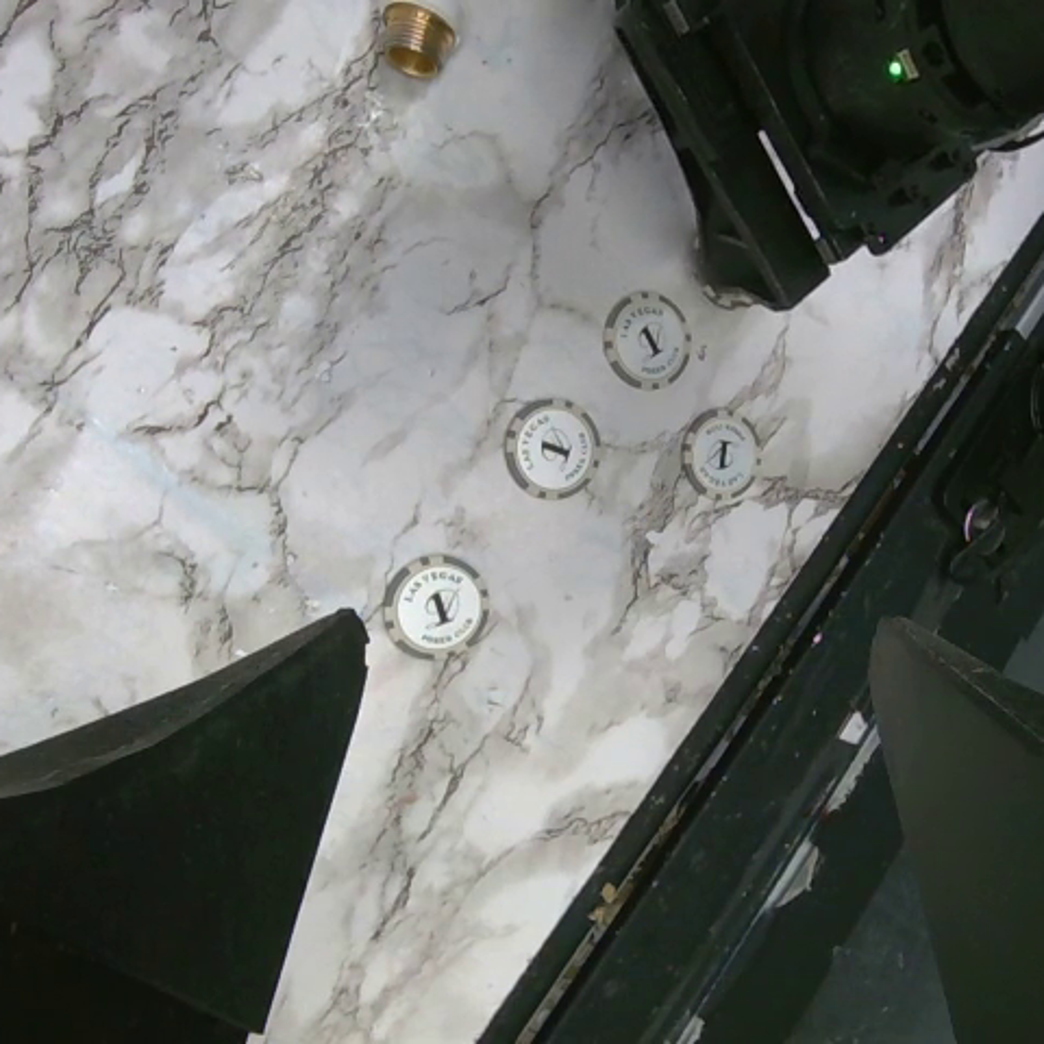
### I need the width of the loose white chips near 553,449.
~37 mm

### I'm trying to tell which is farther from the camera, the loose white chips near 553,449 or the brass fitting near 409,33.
the loose white chips

